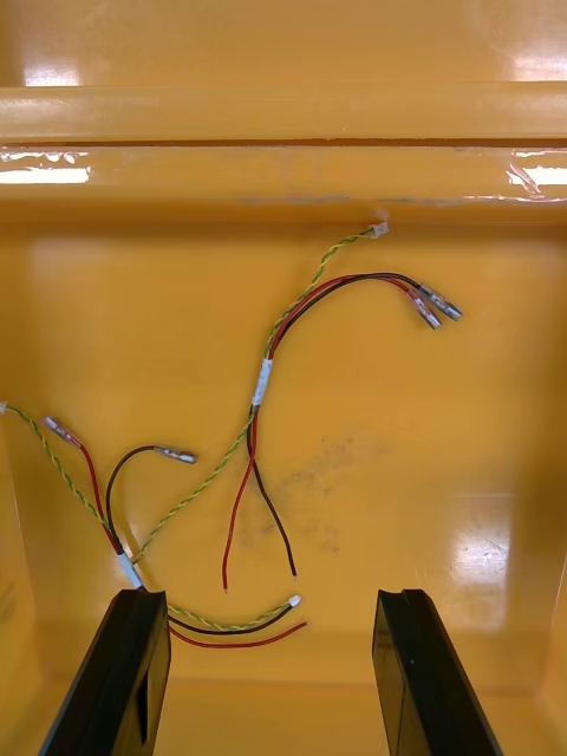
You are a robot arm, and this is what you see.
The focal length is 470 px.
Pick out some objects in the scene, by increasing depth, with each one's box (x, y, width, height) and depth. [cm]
yellow plastic bin: [0, 0, 567, 756]; 14.2 cm
wire harness: [0, 223, 462, 426]; 21.3 cm

